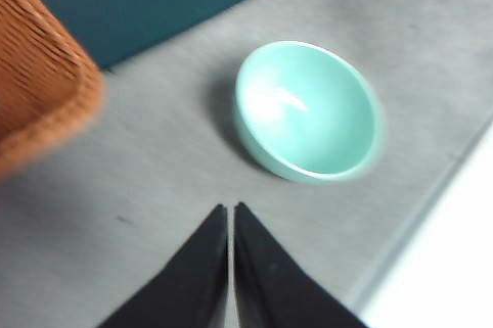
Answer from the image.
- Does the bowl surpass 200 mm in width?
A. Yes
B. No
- B.
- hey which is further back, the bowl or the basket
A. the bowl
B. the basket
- A.
